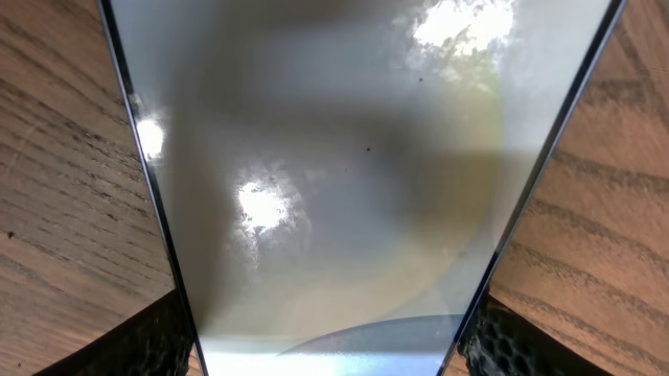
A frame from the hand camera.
The distance from the camera to the phone @ column 349, row 121 is 69 mm.
The arm's lateral step to align the jaws with the phone @ column 349, row 121 is 4 mm to the right.
